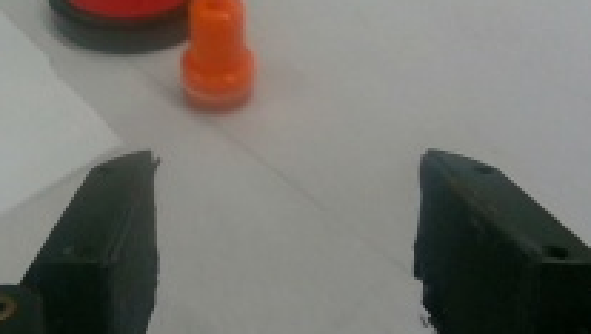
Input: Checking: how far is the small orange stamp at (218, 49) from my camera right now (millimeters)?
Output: 202 mm.
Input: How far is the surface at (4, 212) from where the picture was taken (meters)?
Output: 0.181 m.
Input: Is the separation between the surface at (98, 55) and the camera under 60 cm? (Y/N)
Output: Y.
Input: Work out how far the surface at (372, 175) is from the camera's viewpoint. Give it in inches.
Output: 8.0 in.
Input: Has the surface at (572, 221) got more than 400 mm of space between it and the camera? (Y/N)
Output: N.
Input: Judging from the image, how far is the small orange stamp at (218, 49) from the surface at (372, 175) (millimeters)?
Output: 65 mm.
